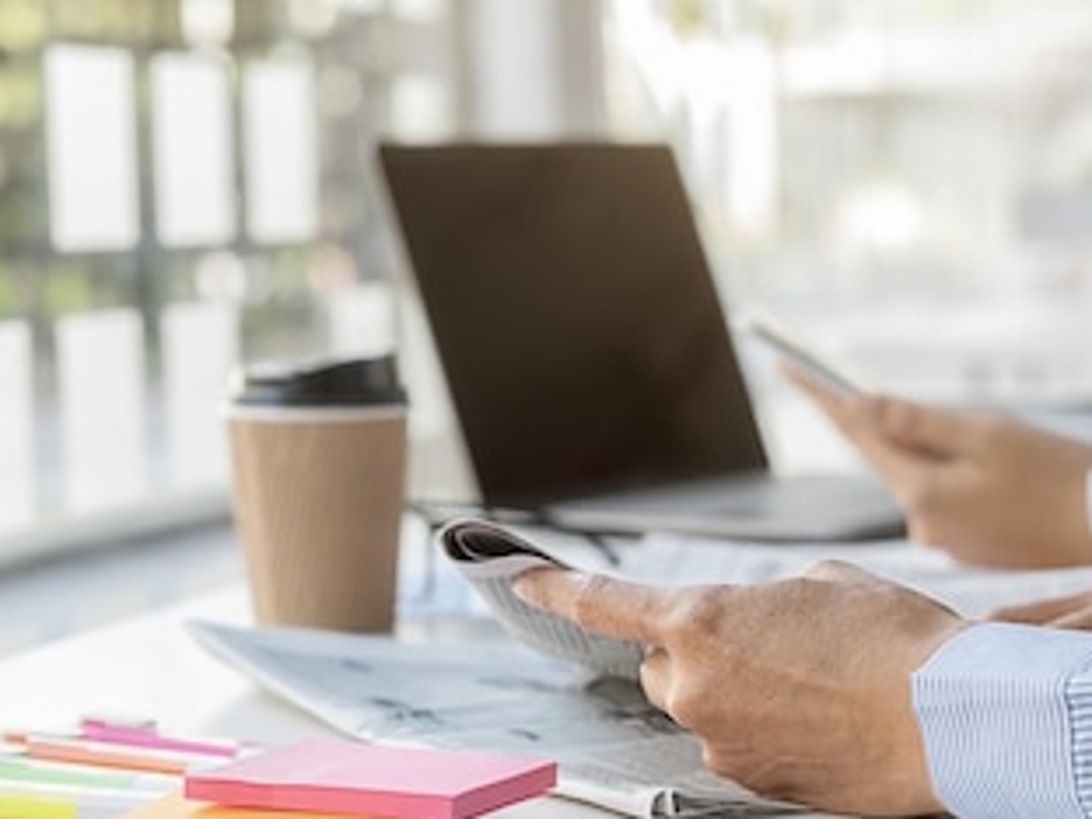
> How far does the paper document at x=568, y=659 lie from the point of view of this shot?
1.21 m
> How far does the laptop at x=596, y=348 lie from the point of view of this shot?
1.69 m
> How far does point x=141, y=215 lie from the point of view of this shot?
1.83 m
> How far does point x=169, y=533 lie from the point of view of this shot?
1.94 m
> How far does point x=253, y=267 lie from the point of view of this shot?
2.02 m
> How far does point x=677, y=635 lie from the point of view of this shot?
1.12 m
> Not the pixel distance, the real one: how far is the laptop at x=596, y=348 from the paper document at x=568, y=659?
0.49 m
